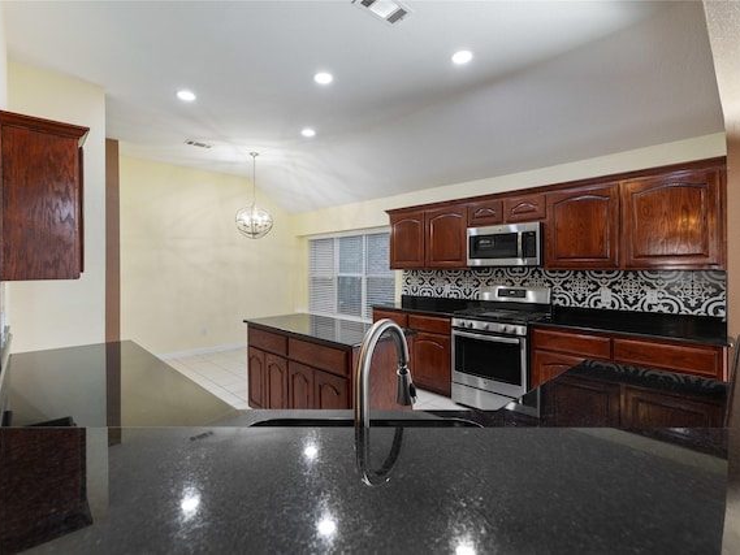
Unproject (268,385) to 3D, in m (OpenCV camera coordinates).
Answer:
(-0.89, 0.94, 3.27)

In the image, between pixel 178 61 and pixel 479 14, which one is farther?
pixel 178 61

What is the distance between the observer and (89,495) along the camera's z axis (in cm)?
44

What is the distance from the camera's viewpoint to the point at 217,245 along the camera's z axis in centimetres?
608

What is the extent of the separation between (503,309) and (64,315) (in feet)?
13.2

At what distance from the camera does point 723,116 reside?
2.71 metres

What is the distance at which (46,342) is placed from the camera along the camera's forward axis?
2910 mm

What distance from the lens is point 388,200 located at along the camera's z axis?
5.29m

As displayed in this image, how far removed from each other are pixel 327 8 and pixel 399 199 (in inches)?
120

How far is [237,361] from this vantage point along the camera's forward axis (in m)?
5.43

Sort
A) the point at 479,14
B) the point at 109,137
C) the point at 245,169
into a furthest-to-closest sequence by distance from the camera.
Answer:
the point at 245,169 > the point at 109,137 > the point at 479,14

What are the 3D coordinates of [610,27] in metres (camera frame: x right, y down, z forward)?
(1.48, -1.54, 2.39)

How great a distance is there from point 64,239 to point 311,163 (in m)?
3.55

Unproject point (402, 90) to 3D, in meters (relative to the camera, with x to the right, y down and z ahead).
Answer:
(0.27, -1.57, 3.20)

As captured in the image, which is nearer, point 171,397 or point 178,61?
point 171,397

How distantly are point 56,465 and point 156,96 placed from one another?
3.65 meters

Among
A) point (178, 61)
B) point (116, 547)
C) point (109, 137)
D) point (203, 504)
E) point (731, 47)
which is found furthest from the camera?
point (109, 137)

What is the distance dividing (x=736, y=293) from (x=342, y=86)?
333 centimetres

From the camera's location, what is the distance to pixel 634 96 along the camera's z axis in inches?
113

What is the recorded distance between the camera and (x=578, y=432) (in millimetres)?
650

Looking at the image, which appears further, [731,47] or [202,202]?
[202,202]

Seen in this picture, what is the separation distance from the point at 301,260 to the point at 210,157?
250cm

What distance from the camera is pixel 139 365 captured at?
6.00ft
